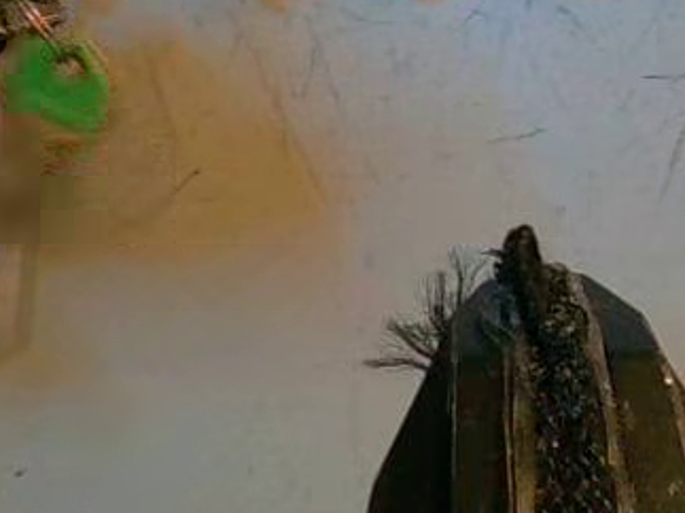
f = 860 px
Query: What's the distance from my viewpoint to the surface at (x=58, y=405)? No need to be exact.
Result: 24 cm.
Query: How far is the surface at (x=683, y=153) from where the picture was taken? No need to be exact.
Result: Looks like 21 cm.
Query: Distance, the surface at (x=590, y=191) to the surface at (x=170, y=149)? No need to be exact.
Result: About 11 cm, straight-line.
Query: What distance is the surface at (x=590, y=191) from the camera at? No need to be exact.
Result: About 22 cm.
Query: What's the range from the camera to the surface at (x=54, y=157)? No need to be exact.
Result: 22 cm from the camera.
